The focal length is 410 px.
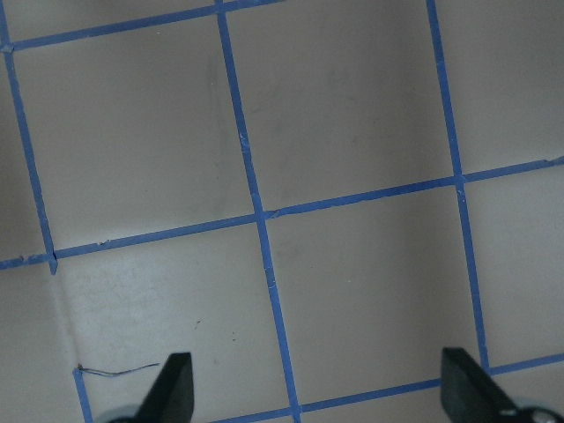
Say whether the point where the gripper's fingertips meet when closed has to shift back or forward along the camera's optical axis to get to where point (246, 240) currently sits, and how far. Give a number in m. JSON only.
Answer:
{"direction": "forward", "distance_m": 0.323}

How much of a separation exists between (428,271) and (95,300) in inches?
15.73

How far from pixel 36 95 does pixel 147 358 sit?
1.082ft

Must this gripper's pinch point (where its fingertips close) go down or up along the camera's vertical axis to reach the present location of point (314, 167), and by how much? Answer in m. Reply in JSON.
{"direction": "up", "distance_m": 0.110}

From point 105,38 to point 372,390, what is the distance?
521mm

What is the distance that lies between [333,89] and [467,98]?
0.157 m

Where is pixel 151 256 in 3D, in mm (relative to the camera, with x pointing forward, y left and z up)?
(482, 155, -51)

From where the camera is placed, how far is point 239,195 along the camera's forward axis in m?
0.478

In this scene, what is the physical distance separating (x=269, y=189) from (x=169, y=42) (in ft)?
0.651

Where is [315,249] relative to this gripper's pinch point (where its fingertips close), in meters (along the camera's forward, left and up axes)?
(0.327, -0.027, 0.014)

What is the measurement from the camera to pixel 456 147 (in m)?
0.481

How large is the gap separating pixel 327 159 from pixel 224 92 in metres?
0.141

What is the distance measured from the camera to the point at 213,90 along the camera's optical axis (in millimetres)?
465

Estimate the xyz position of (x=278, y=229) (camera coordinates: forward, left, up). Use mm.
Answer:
(484, 6, -20)

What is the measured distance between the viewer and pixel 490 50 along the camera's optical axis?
0.470 m

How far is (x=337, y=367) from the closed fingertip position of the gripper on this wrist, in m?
0.371

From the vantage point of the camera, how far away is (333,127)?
0.474 metres

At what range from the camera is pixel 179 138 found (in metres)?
0.470

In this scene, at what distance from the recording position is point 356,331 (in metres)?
0.499

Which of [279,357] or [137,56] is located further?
[279,357]

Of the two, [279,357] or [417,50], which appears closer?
[417,50]

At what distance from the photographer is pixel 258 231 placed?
0.483 metres

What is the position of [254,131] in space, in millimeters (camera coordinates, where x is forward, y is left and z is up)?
(472, 33, 93)

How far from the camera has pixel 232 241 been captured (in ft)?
1.586
